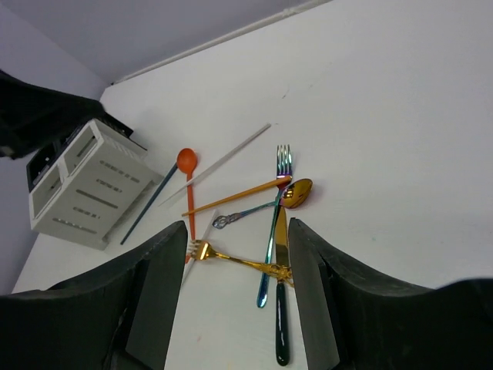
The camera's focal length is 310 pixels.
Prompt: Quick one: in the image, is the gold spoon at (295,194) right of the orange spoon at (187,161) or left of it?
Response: Right.

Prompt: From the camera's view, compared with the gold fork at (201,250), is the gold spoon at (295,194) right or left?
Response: Right.

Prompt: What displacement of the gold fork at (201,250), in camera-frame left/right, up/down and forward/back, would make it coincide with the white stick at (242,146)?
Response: 2 in right / 6 in up / 3 in forward.

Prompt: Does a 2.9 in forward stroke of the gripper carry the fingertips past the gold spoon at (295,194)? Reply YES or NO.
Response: NO.

